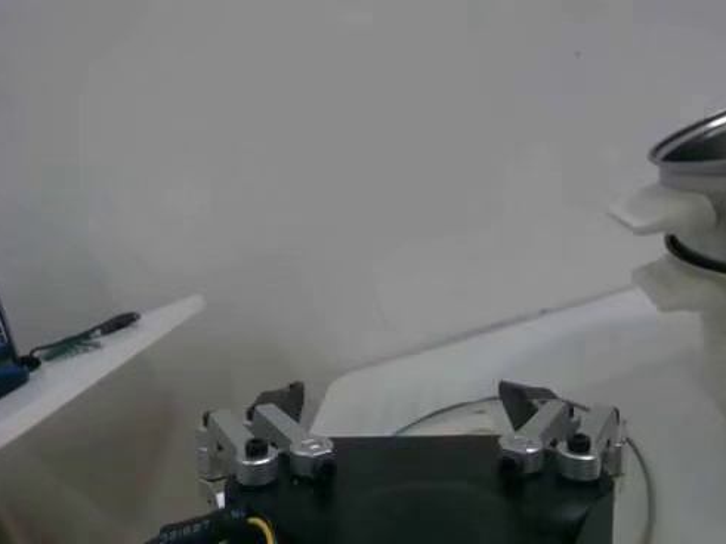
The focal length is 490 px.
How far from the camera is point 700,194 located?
0.984ft

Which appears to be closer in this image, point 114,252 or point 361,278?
point 361,278

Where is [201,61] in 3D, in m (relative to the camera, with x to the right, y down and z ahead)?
(-0.231, -0.302, 0.707)

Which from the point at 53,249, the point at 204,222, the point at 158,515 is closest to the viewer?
the point at 204,222

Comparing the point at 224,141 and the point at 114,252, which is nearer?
the point at 224,141

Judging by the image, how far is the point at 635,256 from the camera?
0.671 metres

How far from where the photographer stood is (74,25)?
0.726 m

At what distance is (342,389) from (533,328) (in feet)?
0.946

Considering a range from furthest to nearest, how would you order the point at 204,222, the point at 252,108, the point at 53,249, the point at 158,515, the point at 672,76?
the point at 158,515 → the point at 53,249 → the point at 204,222 → the point at 252,108 → the point at 672,76

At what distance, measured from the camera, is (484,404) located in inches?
21.28

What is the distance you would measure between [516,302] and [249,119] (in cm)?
47.6

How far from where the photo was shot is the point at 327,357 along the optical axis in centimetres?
79.9

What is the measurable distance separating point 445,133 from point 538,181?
144 mm

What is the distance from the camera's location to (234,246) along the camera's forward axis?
2.541 ft

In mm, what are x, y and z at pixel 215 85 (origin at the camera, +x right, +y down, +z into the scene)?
(-214, -270, 713)

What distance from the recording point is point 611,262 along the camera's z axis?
67.8cm

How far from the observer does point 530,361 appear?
1.943 ft

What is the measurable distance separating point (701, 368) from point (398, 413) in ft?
1.053

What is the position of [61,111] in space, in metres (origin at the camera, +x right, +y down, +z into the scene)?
(-0.469, -0.249, 0.766)

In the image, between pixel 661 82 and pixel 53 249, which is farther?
pixel 53 249

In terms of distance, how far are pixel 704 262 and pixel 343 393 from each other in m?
0.502

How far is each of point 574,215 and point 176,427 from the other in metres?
0.764

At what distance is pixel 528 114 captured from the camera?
648 mm
